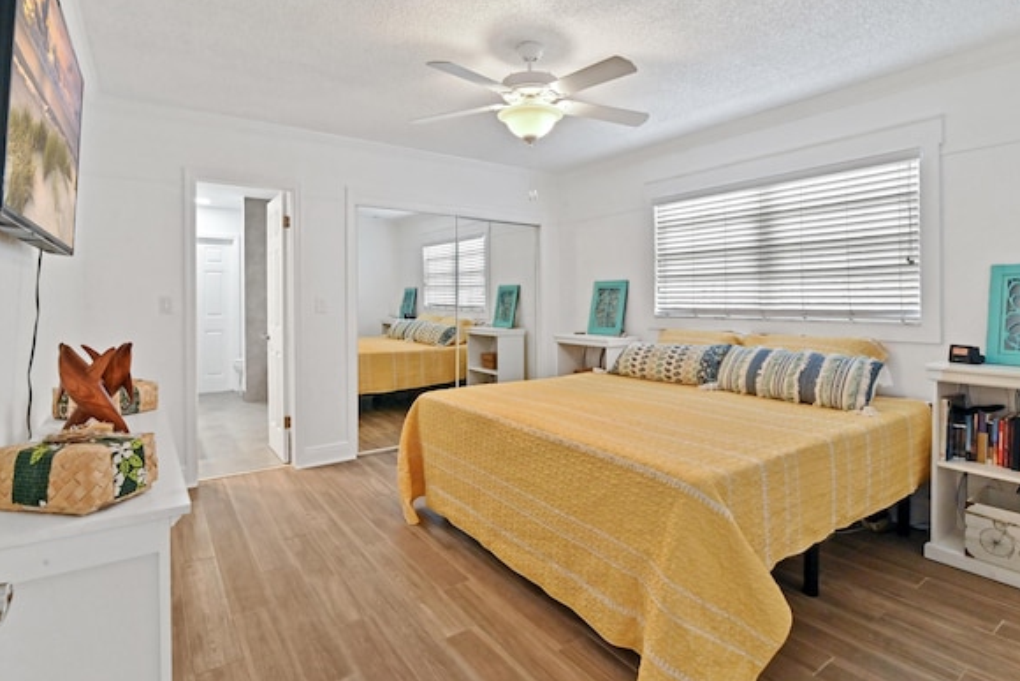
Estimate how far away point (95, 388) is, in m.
1.449
